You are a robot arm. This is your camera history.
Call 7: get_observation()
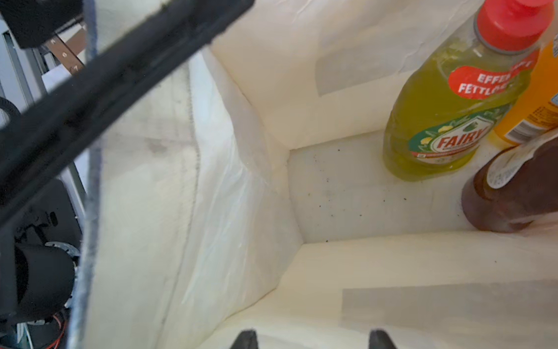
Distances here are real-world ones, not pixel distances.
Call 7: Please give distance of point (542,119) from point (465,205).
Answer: 9.1 cm.
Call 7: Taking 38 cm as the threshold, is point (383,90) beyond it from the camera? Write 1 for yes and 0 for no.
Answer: 0
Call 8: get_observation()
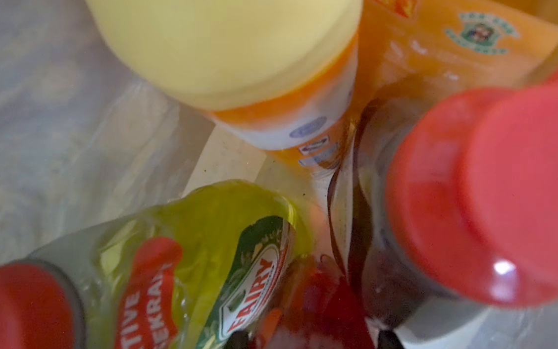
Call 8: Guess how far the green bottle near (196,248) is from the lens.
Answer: 10.7 cm.
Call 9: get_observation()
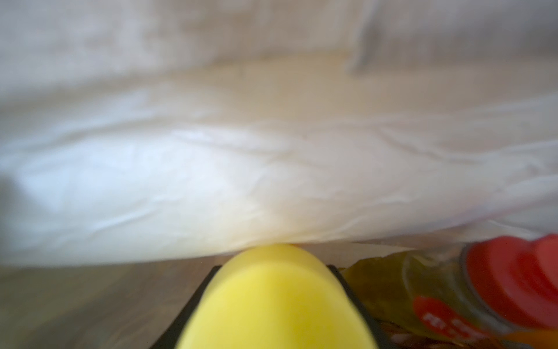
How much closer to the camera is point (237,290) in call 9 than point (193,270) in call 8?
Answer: 4.3 cm.
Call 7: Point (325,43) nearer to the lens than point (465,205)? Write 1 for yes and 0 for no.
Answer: 1
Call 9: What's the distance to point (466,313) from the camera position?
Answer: 8.9 cm.
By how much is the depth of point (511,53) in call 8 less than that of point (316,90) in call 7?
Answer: 18.4 cm.
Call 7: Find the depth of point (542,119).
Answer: 23.0 cm.
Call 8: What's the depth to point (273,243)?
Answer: 14.4 cm.
